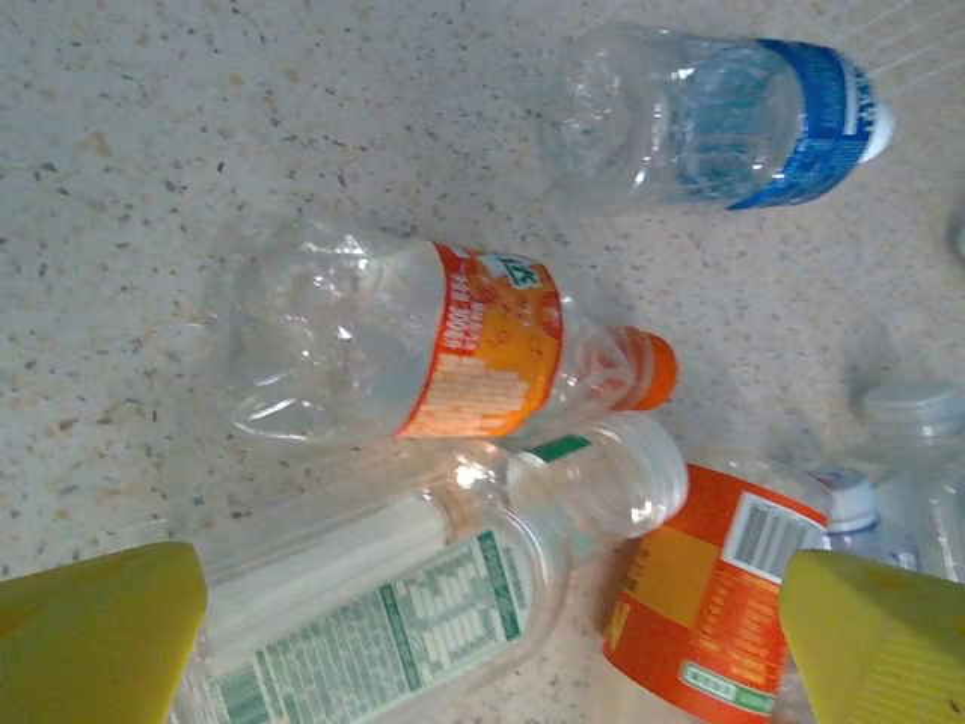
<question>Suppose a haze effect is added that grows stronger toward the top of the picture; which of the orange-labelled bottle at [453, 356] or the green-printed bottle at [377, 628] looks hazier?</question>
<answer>the orange-labelled bottle</answer>
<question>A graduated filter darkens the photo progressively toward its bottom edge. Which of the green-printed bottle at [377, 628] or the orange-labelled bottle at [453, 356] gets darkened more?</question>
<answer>the green-printed bottle</answer>
